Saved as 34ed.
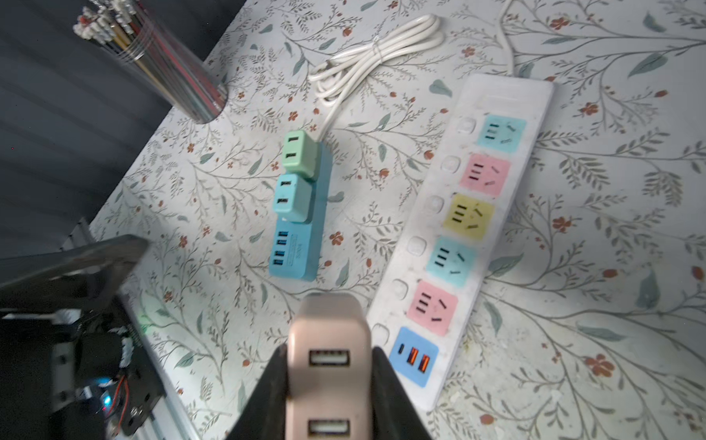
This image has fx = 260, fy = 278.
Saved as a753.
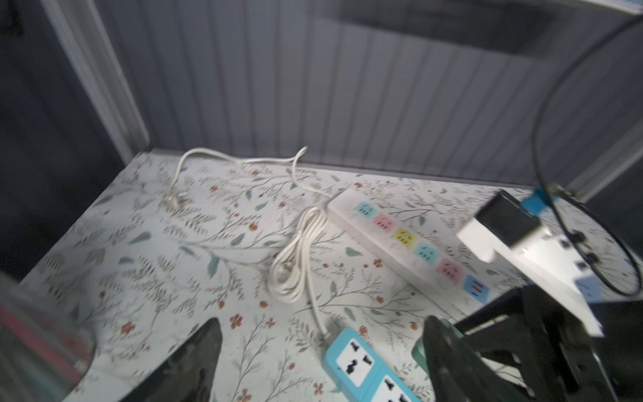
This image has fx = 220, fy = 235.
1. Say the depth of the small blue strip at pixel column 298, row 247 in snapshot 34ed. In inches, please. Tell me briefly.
It's 11.7 inches away.
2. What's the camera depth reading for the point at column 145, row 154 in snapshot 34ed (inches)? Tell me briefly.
It's 19.1 inches away.
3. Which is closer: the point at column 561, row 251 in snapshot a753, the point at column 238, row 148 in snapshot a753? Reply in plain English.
Should be the point at column 561, row 251 in snapshot a753.
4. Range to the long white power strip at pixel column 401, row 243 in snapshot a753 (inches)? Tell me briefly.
15.4 inches, roughly.
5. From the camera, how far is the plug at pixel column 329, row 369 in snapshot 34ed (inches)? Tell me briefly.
I'd say 3.1 inches.
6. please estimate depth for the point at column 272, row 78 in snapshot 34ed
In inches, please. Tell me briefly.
About 16.9 inches from the camera.
